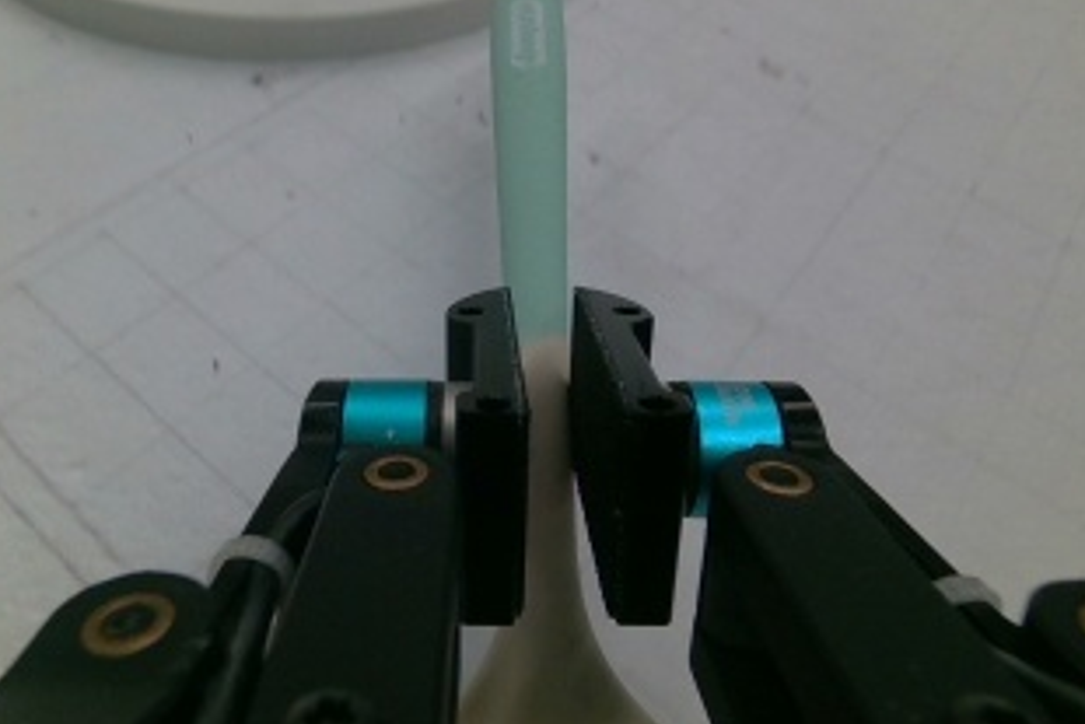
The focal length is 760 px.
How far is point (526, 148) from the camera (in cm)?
12.6
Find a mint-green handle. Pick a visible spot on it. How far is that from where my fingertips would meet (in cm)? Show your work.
Where the fingertips would meet: at (534, 368), depth ≈ 11.4 cm
Mint-green handle: at (526, 43), depth ≈ 14.3 cm
Ahead = object depth - fingertip depth = 14.3 - 11.4 = 2.9 cm
Right of the fingertips ≈ 0.1 cm
Down from the fingertips ≈ -5.9 cm
Distance = √(ahead² + right² + down²) = √(2.9² + 0.1² + (-5.9)²) = 6.6 cm
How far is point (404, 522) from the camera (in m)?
0.064
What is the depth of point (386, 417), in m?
0.083
